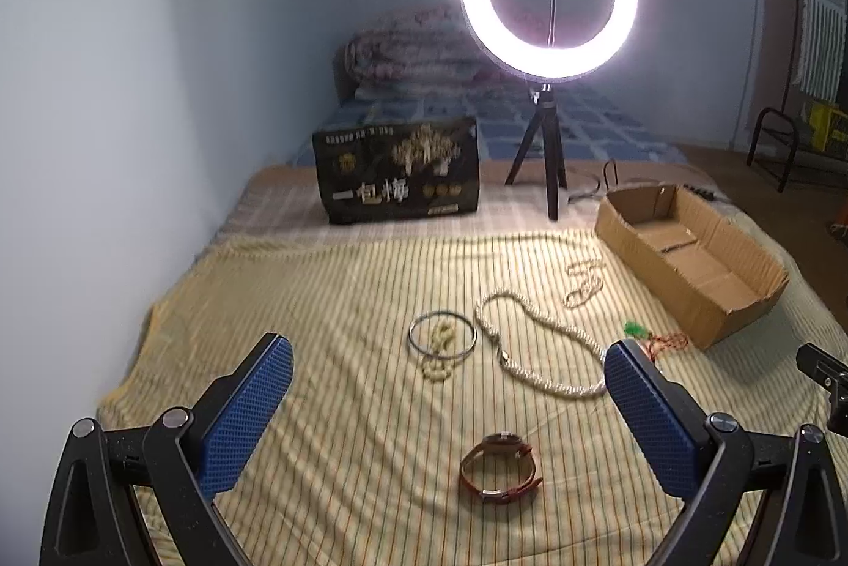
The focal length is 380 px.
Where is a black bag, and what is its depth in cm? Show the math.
Position in the image: (390, 170)
Edges: (317, 176), (478, 165)
Size in the image = √((478 − 317)² + (176 − 165)²) = 161 px
Physical size ≈ 23.6 cm
Depth = focal length × physical size / size in the image = 380 × 23.6 / 161 = 55.7 cm
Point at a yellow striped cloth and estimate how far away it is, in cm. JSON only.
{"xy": [346, 507], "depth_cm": 22.9}
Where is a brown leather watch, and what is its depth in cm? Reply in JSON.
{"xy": [502, 443], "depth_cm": 26.2}
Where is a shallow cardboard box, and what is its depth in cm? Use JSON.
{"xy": [713, 278], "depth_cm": 42.1}
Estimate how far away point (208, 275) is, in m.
0.445
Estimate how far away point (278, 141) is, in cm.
78.4
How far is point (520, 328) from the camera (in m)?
0.385
